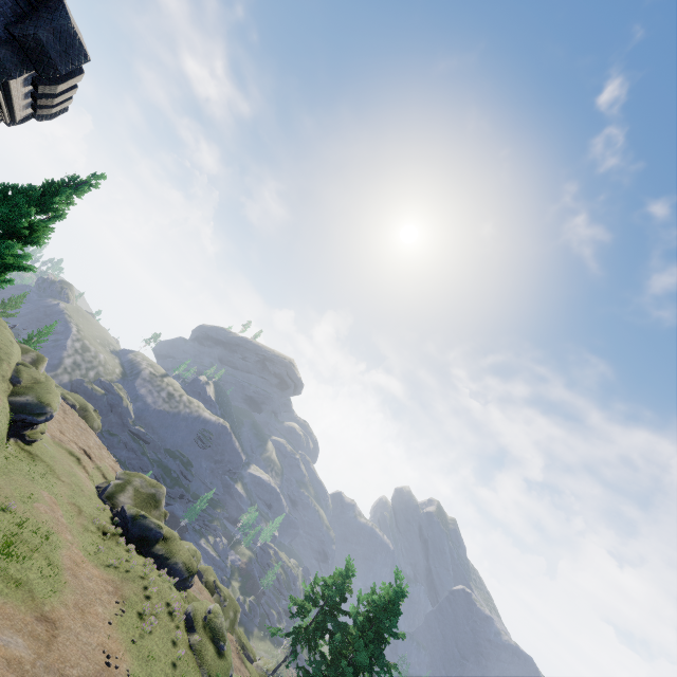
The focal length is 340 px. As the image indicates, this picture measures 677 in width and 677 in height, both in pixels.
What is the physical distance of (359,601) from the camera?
2423 cm

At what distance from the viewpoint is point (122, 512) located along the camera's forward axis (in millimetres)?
36844

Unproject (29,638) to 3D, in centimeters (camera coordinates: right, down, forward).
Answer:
(-1508, 1462, 1650)

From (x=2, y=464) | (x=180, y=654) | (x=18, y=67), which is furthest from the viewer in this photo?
(x=2, y=464)

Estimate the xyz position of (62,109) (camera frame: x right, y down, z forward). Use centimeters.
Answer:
(-1581, -1314, 1942)

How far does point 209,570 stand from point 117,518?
29.2 m

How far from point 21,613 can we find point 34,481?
1734 centimetres

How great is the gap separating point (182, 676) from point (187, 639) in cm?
359

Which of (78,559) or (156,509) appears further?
(156,509)

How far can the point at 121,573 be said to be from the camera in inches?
1065

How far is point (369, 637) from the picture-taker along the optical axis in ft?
75.2

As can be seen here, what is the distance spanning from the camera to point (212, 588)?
5409 centimetres

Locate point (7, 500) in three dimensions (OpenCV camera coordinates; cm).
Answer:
(-2361, 1159, 2417)

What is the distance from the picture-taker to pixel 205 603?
95.0 ft

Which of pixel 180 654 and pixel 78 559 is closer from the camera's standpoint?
pixel 180 654

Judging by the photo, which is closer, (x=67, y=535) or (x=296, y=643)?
(x=296, y=643)

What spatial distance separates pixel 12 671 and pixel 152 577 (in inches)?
558

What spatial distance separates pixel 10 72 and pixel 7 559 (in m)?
24.3

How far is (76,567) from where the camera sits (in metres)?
24.3

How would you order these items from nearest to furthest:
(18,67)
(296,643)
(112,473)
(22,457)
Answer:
(18,67) < (296,643) < (22,457) < (112,473)

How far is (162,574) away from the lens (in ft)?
98.4

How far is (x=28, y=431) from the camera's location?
126 feet

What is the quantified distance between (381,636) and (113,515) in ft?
102
